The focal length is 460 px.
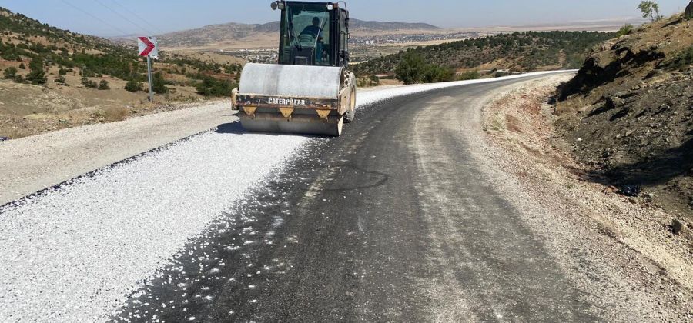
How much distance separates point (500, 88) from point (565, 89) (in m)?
5.13

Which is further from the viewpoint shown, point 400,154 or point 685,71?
point 685,71

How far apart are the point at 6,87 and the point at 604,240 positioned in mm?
18927

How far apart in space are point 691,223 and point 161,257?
6749 millimetres

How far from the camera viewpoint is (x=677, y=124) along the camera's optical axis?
9.50m

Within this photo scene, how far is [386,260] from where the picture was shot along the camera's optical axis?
439 cm

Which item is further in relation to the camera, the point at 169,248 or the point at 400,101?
the point at 400,101

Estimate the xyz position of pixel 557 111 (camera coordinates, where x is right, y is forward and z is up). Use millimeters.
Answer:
(8348, 18047, 1961)

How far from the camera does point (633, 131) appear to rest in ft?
34.6

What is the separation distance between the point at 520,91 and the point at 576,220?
66.3ft

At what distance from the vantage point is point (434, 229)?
5.20m

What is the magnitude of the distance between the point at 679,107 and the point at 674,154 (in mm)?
2481

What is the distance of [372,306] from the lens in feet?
11.8

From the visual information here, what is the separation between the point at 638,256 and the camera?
4684mm

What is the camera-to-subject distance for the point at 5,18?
2248 inches

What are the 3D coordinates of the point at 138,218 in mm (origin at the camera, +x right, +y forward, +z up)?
(-2336, 5145, -637)

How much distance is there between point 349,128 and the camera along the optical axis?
1202cm

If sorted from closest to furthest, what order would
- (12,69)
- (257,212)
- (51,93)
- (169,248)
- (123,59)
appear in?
(169,248), (257,212), (51,93), (12,69), (123,59)

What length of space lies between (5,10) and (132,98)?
2625 inches

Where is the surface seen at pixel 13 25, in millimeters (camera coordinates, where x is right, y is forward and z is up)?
(-37670, 51688, 15373)

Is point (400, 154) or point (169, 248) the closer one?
point (169, 248)

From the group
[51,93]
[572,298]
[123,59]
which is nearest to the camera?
[572,298]

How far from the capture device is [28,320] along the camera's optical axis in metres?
3.22
